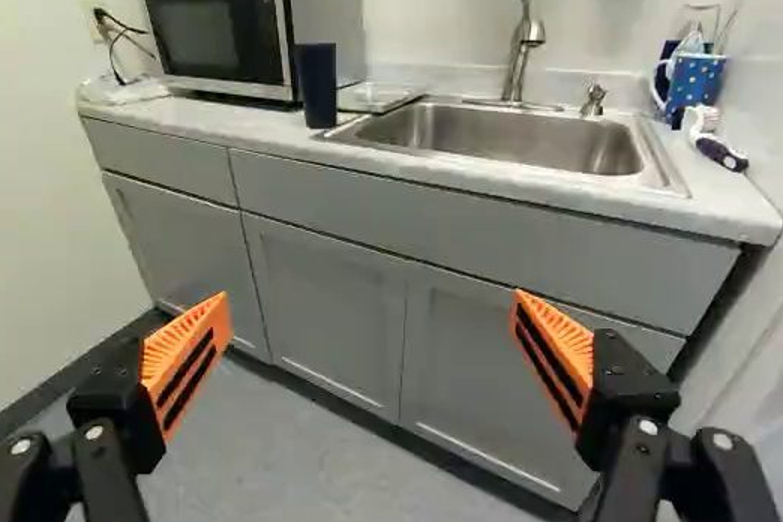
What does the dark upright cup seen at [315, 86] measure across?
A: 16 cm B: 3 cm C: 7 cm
C
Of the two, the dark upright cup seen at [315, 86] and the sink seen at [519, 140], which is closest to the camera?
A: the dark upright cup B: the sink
A
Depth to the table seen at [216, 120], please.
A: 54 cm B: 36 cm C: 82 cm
C
